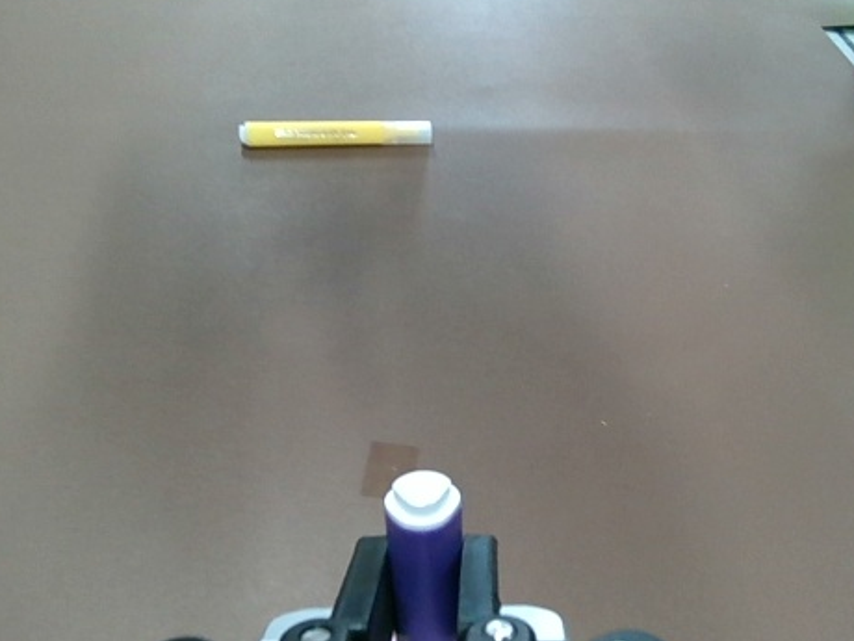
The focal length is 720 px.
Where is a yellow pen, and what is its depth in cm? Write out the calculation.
Position in the image: (336, 132)
Opposite edges: (238, 135), (431, 135)
Apparent size = 431 - 238 = 193 px
True size: about 13.4 cm
Distance from the camera = focal length * true size / apparent size = 720 * 13.4 / 193 = 50.0 cm
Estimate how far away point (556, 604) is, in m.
0.315
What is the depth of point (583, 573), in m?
0.326
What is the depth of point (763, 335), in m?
0.435
